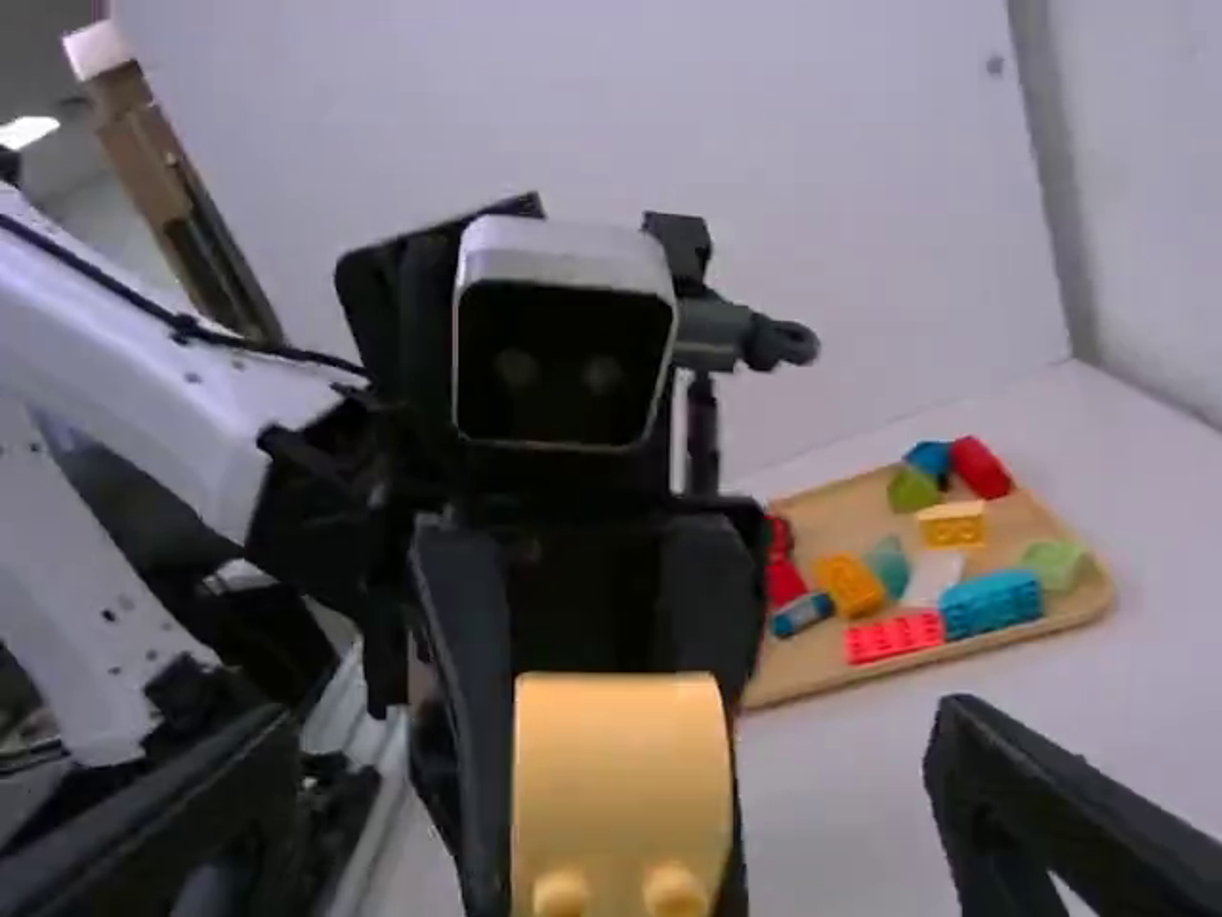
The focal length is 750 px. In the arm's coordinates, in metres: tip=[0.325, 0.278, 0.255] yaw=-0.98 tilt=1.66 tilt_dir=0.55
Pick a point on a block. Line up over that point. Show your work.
Block: pixel (625, 774)
Where the gripper would land: (656, 820)
Offset right in the picture ≈ -0.003 m
Offset up in the picture ≈ 0.006 m
Picture right, in the arm's axes = (cos(yaw), sin(yaw)) = (cos(-0.98), sin(-0.98)) = (0.557, -0.830)
Picture up, in the arm's axes = (-sin(yaw), cos(yaw)) = (0.830, 0.557)
Move = offset right × picture right + offset up × picture up = -0.003 × (0.557, -0.830) + 0.006 × (0.830, 0.557) = (0.003, 0.006) m
Goal = tip + move = (0.325, 0.278) + (0.003, 0.006) = (0.328, 0.284) m
Length of the move = √(0.003² + 0.006²) = 0.007 m
Lined up to begin with (within 0.02 m)? 0.007 < 0.02, so yes
